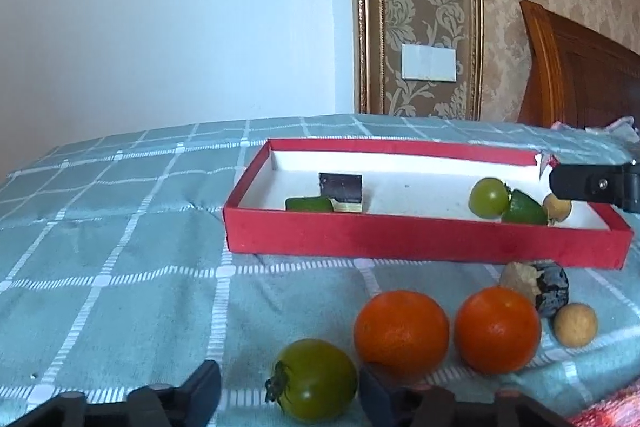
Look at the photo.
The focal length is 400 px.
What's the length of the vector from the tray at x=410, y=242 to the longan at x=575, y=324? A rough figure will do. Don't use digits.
one hundred sixteen millimetres
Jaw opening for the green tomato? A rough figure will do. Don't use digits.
thirty-three millimetres
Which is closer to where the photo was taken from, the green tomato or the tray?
the green tomato
